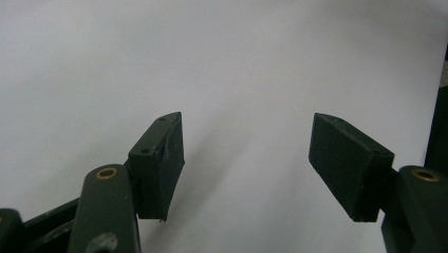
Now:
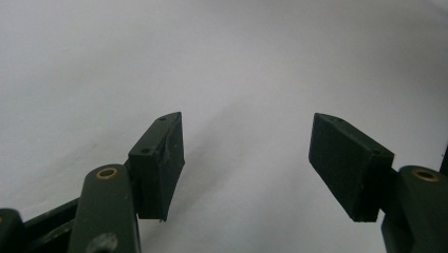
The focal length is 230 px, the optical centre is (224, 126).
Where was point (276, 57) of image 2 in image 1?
[226, 98]
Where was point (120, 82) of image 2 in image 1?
[34, 170]
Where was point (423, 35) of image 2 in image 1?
[386, 40]
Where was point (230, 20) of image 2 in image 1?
[169, 62]
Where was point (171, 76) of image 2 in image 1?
[99, 149]
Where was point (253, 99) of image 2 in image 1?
[201, 158]
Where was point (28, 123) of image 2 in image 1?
out of view
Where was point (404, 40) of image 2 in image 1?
[367, 49]
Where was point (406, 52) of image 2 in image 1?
[371, 63]
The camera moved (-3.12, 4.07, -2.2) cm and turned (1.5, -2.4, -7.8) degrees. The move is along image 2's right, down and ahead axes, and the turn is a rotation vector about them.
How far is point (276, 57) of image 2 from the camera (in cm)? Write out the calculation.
In image 1: (226, 98)
Lens distortion: small
Without the rotation = (226, 98) rotated by (-1.5, 2.4, 7.8) degrees = (239, 105)
Parallax in y = 105 - 57 = 48 px
Pixels from centre = 105 - 126 = -21 px
Depth = (focal length * move down - pixels from centre * move ahead) / parallax = (230 * 4.07 - (-21) * (-2.2)) / 48 = (936.1 - 46.2) / 48 = 889.9 / 48 = 18.5 cm
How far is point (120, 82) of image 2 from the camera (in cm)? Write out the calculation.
In image 1: (34, 170)
Lens distortion: small
Without the rotation = (34, 170) rotated by (-1.5, 2.4, 7.8) degrees = (45, 150)
Parallax in x = 45 - 120 = -75 px
Pixels from centre = 45 - 224 = -179 px
Depth = (focal length * move right - pixels from centre * move ahead) / parallax = (230 * (-3.12) - (-179) * (-2.2)) / (-75) = (-717.6 - 393.8) / (-75) = -1111.4 / (-75) = 14.8 cm
